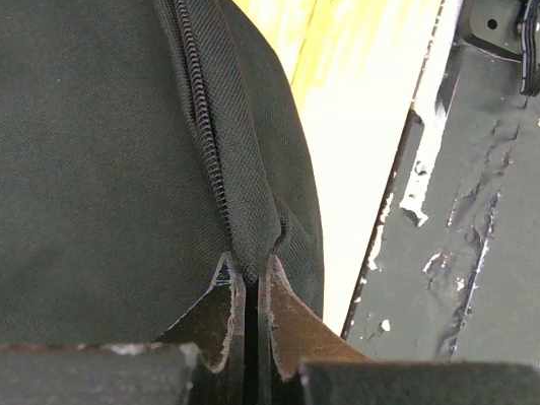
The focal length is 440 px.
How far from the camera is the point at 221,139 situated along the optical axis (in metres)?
0.14

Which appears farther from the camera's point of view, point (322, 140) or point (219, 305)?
point (322, 140)

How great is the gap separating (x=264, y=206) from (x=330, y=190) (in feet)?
0.36

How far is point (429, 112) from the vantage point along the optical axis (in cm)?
25.1

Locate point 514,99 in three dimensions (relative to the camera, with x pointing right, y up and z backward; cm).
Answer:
(14.1, 5.9, -25.7)

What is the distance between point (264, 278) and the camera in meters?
0.12

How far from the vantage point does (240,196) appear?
0.438 ft

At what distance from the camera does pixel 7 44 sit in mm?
202

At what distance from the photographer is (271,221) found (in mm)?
135

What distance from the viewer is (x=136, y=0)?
21.1 centimetres

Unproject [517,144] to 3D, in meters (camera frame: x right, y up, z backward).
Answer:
(0.142, 0.033, -0.256)

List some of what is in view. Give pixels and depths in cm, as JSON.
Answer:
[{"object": "black base rail", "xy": [488, 210], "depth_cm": 25.1}, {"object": "zipper", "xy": [204, 118], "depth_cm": 14.2}]

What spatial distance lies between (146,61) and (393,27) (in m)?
0.14

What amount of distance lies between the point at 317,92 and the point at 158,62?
8.5 cm

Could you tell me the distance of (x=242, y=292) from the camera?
0.11 meters

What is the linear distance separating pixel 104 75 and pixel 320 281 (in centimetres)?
14.6

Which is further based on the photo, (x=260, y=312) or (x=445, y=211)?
(x=445, y=211)

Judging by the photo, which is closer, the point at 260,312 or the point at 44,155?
the point at 260,312
